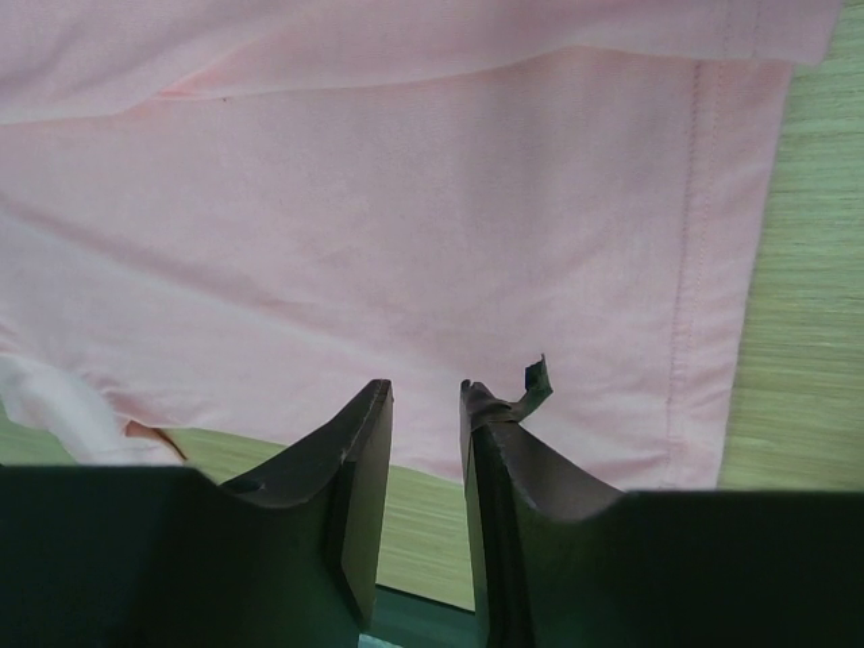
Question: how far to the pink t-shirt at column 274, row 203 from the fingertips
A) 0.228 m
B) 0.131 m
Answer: B

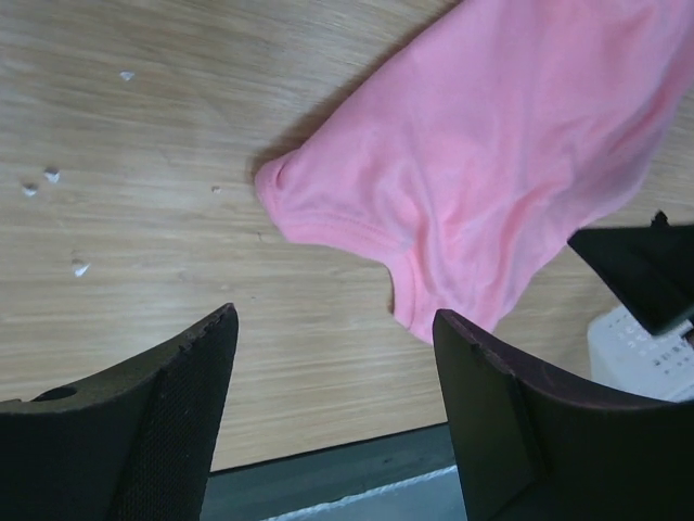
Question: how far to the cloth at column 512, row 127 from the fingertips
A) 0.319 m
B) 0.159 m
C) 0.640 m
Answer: B

